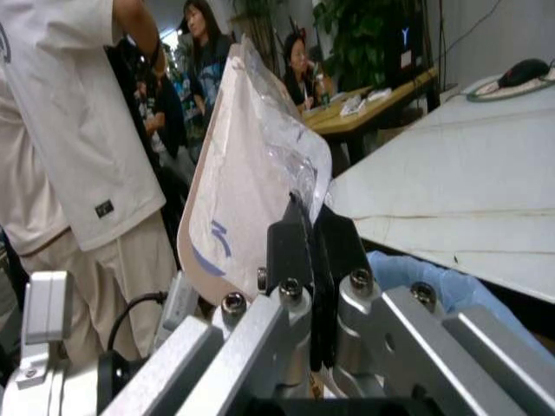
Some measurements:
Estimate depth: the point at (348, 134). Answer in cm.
Around 129.1 cm.

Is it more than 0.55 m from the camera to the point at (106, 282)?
yes

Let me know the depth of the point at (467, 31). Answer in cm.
223.8 cm from the camera.

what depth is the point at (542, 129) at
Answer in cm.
It's roughly 49.2 cm from the lens.

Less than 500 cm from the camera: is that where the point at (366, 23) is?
yes

